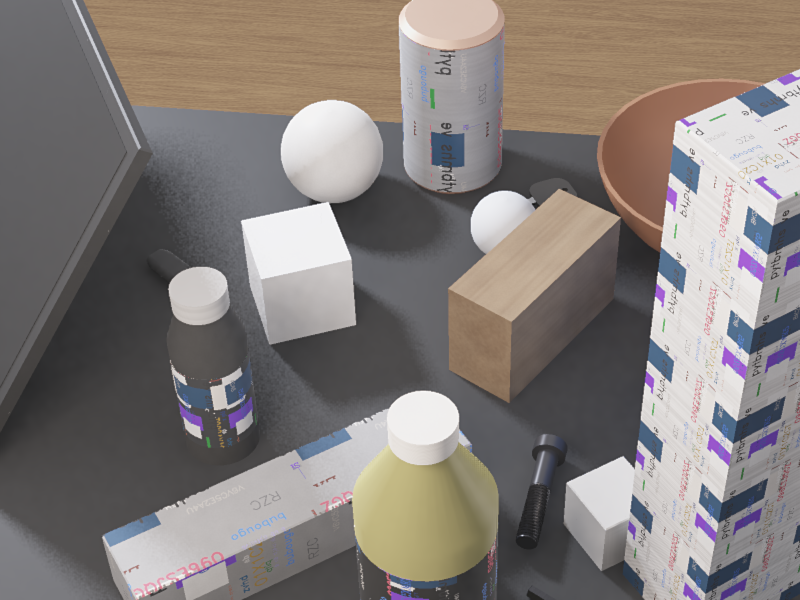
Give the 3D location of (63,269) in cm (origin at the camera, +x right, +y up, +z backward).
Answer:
(-17.5, 1.6, -79.4)

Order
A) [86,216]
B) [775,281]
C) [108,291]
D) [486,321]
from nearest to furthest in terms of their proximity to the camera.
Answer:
[775,281]
[86,216]
[486,321]
[108,291]

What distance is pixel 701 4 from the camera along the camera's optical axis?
271.1 cm

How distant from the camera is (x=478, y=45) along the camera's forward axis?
934 millimetres

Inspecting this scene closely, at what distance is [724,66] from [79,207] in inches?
76.79

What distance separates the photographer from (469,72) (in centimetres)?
94.5

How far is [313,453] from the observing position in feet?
2.640

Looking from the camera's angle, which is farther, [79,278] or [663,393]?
[79,278]

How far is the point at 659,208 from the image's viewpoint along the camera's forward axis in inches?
38.98

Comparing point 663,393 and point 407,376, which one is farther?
point 407,376

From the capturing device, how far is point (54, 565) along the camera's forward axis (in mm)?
807

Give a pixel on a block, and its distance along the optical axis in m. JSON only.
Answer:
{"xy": [601, 511], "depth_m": 0.777}

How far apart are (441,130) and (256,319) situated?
0.170 metres

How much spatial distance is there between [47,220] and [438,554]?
0.305 metres

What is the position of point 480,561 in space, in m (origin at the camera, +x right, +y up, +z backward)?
(0.035, -0.115, -0.673)

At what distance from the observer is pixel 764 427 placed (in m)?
0.650

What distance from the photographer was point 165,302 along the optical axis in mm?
949

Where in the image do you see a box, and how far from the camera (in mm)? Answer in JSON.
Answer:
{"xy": [250, 523], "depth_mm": 773}

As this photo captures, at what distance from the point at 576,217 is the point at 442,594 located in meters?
0.296
